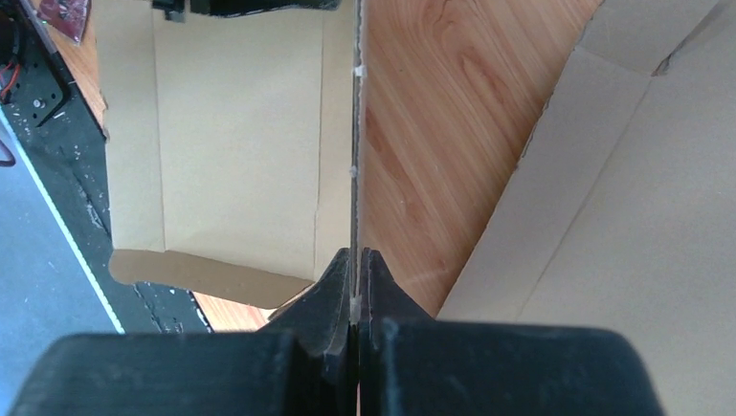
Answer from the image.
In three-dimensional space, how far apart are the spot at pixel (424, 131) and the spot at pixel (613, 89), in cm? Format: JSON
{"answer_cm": 13.5}
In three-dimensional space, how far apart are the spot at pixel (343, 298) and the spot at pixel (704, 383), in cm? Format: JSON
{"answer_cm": 34.3}
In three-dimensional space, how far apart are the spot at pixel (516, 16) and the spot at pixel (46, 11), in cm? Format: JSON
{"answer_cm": 48.5}
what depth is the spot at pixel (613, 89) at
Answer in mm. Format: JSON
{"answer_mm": 288}
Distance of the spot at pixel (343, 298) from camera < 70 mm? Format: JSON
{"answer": false}
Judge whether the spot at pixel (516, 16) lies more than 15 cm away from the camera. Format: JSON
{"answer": true}
